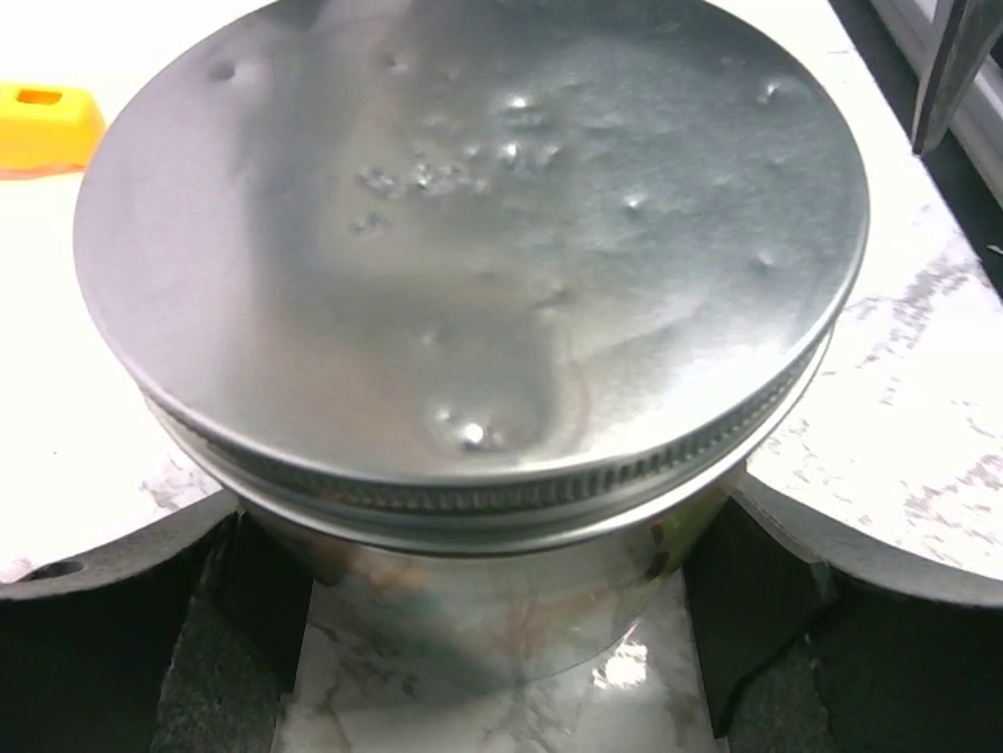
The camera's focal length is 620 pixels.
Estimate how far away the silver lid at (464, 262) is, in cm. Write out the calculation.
Real span ~ 7.4 cm
Edge pixels: (77, 262), (859, 262)
Span in the image = 859 - 77 = 782 px
Distance = focal length * real span / span in the image = 620 * 7.4 / 782 = 5.9 cm
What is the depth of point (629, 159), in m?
0.066
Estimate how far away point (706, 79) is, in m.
0.072
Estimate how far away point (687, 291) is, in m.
0.056
